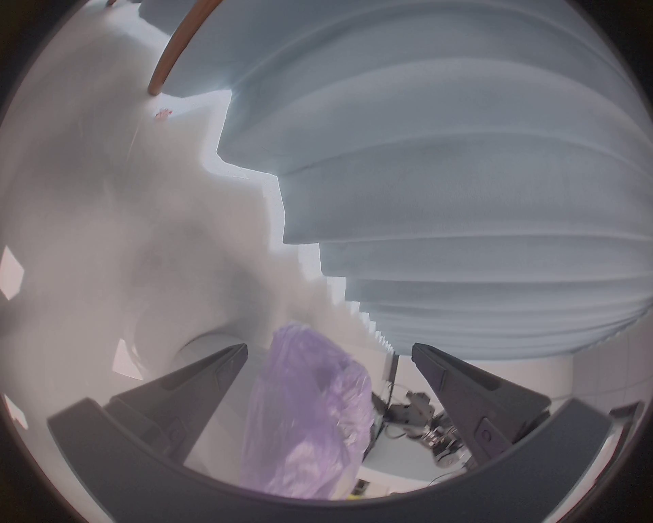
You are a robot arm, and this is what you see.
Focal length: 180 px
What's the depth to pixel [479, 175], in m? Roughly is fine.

0.18 m.

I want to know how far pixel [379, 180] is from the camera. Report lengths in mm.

254 mm.

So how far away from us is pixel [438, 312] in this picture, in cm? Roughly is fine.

63 cm.

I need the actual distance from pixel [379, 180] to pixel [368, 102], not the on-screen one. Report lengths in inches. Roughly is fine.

5 in.

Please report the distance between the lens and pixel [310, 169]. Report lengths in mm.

302 mm.

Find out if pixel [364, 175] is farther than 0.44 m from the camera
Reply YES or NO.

NO.

